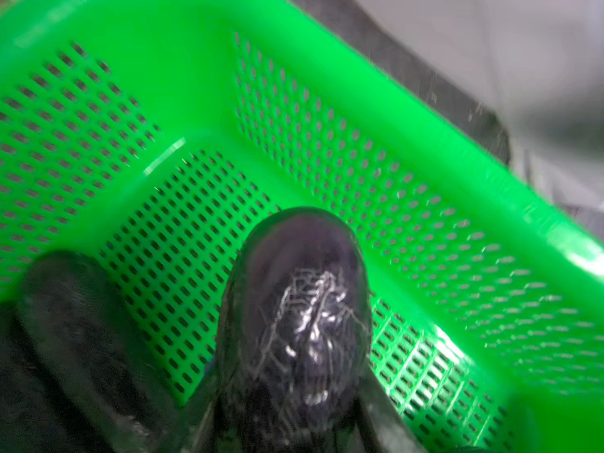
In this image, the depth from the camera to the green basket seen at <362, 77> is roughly 11 centimetres.
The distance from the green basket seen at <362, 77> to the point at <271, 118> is 6 centimetres.
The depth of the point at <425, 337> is 19 centimetres.
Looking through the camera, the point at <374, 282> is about 19 centimetres away.
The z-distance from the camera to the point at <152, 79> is 15 centimetres.
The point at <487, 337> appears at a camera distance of 17 centimetres.
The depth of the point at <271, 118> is 15 centimetres.
